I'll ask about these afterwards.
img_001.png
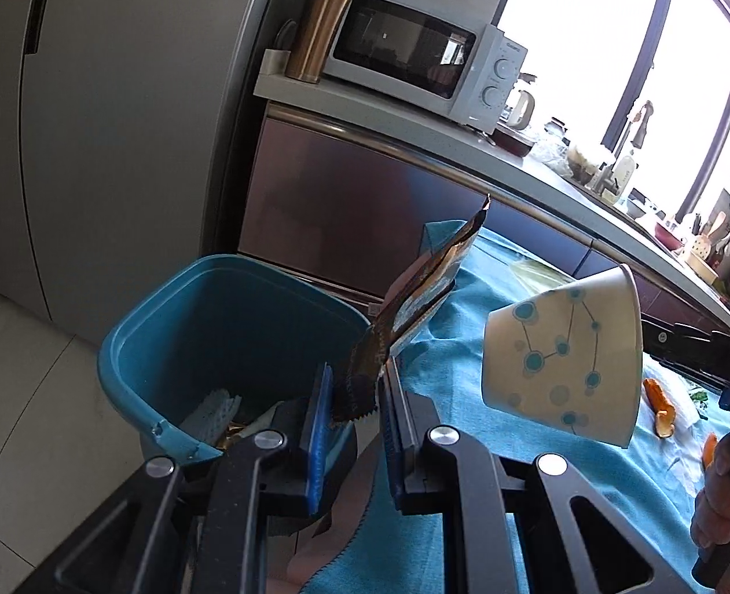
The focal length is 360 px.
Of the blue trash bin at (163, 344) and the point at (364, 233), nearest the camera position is the blue trash bin at (163, 344).
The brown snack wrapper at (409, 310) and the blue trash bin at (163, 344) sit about 264 mm from each other.
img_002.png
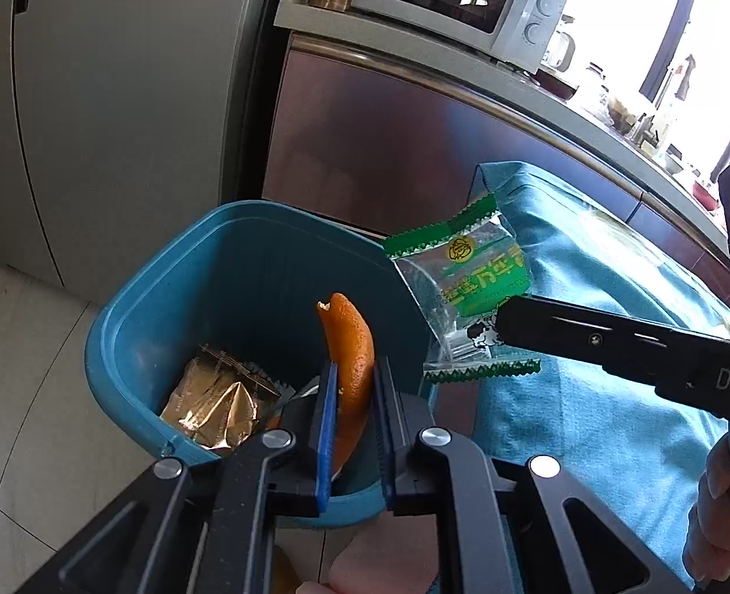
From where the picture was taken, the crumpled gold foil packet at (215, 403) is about 256 mm away.
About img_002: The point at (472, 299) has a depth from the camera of 138 mm.
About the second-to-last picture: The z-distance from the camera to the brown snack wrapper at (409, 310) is 125 mm.
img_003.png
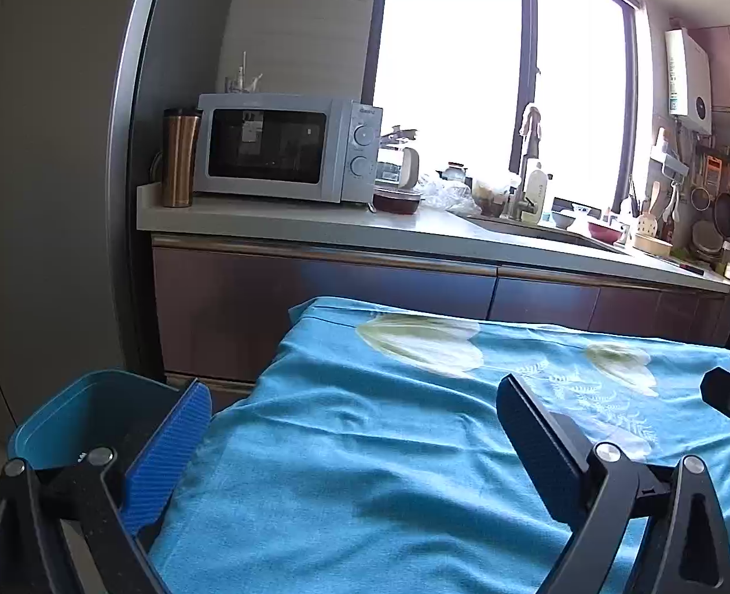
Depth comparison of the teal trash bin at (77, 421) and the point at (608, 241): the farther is the point at (608, 241).
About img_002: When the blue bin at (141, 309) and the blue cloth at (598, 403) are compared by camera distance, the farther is the blue bin.
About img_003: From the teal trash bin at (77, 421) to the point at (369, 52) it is 1347 mm.
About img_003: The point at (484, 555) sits 169 mm from the camera.
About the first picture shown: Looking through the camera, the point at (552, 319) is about 144 mm away.
